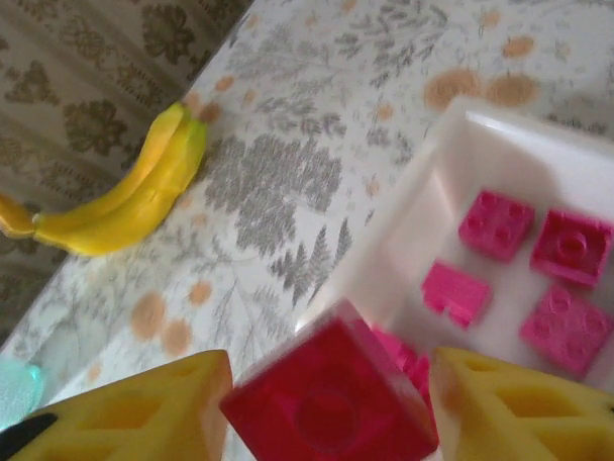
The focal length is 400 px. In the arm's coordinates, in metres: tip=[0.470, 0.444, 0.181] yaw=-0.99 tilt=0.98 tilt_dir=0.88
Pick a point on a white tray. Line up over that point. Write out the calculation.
White tray: at (483, 147)
Going straight down, the gripper lands at: (331, 368)
Error right in the image ≈ 0.048 m
Error up in the image ≈ 0.110 m
Image right, in the arm's axes = (cos(yaw), sin(yaw)) = (cos(-0.99), sin(-0.99)) = (0.549, -0.836)
Image up, in the arm's axes = (-sin(yaw), cos(yaw)) = (0.836, 0.549)
Move = error right * image right + error up * image up = 0.048 * (0.549, -0.836) + 0.110 * (0.836, 0.549) = (0.118, 0.020) m
Goal = tip + move = (0.470, 0.444) + (0.118, 0.020) = (0.588, 0.464) m
Distance to move = sqrt(0.118^2 + 0.020^2) = 0.120 m
Lined up to begin with (within 0.02 m)? 0.120 >= 0.02, so no
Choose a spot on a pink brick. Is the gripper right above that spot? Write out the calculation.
Pink brick: at (497, 223)
Going straight down, the gripper lands at: (331, 368)
Error right in the image ≈ 0.048 m
Error up in the image ≈ 0.087 m
Image right, in the arm's axes = (cos(yaw), sin(yaw)) = (cos(-0.99), sin(-0.99)) = (0.549, -0.836)
Image up, in the arm's axes = (-sin(yaw), cos(yaw)) = (0.836, 0.549)
Move = error right * image right + error up * image up = 0.048 * (0.549, -0.836) + 0.087 * (0.836, 0.549) = (0.099, 0.008) m
Goal = tip + move = (0.470, 0.444) + (0.099, 0.008) = (0.569, 0.452) m
Distance to move = sqrt(0.099^2 + 0.008^2) = 0.099 m
Lined up (within 0.02 m)? 0.099 >= 0.02, so no
